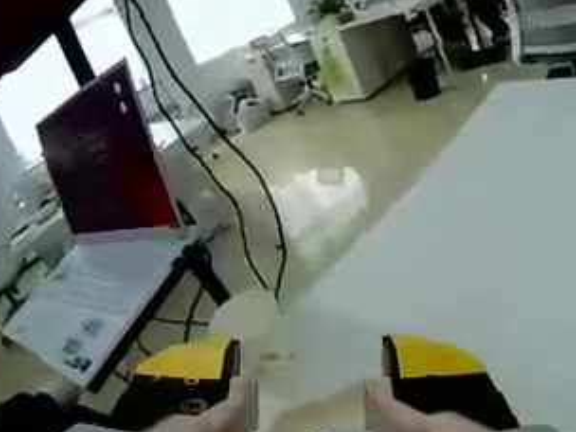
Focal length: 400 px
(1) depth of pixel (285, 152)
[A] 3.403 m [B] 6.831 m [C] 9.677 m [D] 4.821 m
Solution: A
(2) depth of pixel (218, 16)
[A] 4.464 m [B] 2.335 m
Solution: A
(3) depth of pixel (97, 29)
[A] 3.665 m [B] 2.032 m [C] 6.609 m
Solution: A
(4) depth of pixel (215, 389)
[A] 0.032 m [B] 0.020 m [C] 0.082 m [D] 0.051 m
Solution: C
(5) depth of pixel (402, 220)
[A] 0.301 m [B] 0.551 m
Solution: B
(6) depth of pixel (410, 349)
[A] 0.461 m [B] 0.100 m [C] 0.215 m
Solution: B
